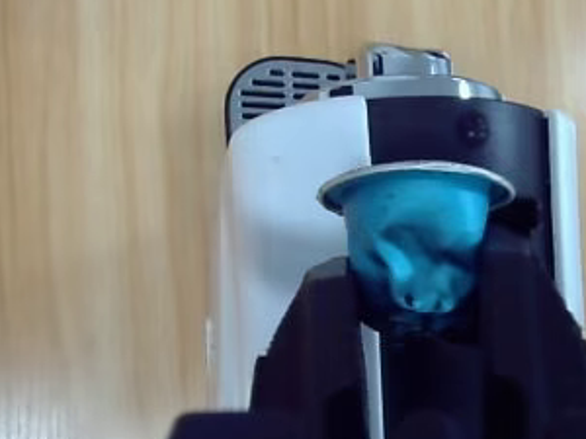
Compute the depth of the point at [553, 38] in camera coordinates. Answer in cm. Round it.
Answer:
Around 39 cm.
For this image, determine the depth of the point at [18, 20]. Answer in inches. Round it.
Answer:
Around 13 in.
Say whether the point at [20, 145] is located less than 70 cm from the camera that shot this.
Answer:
Yes.
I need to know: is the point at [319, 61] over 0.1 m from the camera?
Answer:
Yes.
